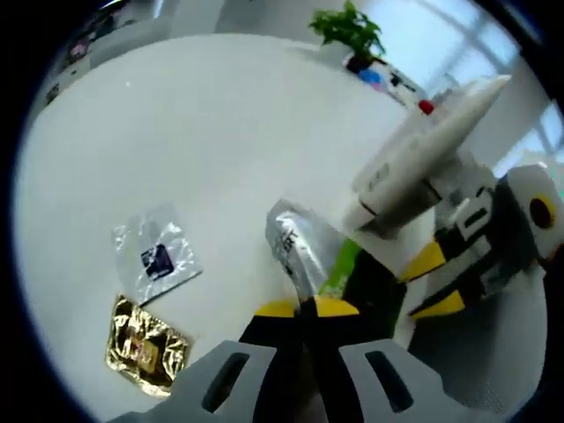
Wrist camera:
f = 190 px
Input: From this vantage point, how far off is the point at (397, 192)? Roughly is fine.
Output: 13 cm.
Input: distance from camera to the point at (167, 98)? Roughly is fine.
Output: 18 cm.
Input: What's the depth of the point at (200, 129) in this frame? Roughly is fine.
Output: 17 cm.
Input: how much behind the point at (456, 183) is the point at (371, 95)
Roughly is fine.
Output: 42 cm.
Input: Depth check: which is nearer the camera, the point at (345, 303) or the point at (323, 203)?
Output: The point at (345, 303).
